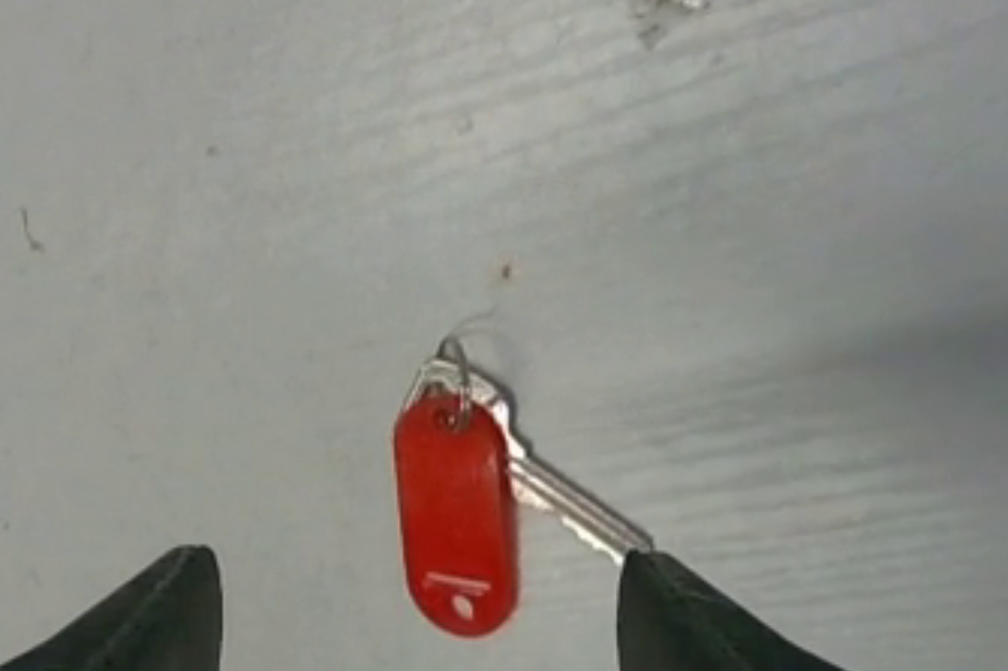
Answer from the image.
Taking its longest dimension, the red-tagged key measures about 4.8 cm.
